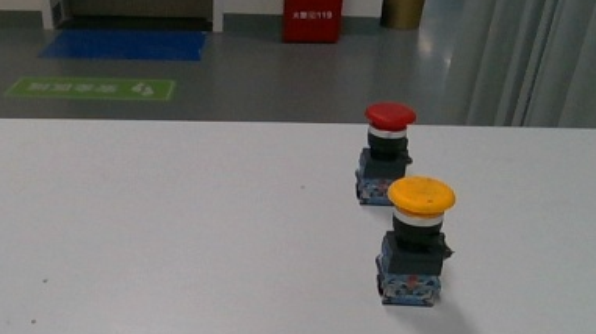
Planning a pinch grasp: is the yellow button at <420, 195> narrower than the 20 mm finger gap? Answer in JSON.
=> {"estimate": false}
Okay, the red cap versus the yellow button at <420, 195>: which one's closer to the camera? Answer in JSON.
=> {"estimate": "yellow button"}
